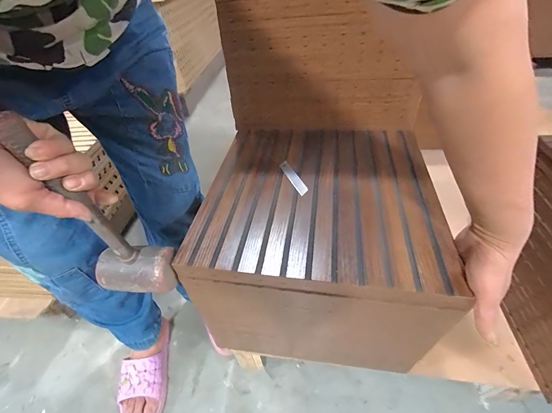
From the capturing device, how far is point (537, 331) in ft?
1.710

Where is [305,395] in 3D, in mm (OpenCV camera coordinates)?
(65, 426, 617)

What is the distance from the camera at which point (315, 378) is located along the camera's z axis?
0.642 meters

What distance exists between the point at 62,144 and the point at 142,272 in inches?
7.61

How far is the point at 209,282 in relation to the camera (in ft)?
1.275

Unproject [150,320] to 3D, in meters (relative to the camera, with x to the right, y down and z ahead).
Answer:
(-0.289, 0.261, 0.616)

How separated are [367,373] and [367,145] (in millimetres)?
507

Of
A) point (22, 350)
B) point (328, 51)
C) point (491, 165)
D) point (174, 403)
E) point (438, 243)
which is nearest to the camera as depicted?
point (491, 165)

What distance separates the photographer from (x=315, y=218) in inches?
16.46

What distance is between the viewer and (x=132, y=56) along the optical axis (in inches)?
15.40

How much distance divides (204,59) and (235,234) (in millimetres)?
1741

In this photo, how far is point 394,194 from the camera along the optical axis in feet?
1.463

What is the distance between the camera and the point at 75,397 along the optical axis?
627 mm

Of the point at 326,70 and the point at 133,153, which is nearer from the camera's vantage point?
the point at 133,153

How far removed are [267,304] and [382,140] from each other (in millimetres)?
383

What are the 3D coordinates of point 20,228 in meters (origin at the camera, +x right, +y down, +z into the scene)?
(-0.347, 0.031, 0.359)

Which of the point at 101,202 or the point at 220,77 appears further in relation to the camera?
the point at 220,77

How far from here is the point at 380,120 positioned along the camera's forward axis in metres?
0.568

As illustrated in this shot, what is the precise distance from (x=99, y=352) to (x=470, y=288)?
2.728 feet

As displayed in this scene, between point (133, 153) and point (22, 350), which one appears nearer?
point (133, 153)

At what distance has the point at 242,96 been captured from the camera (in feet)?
1.860

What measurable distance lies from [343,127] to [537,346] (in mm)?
539

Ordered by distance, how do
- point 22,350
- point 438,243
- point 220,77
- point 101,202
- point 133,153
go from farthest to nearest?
point 220,77
point 22,350
point 133,153
point 438,243
point 101,202
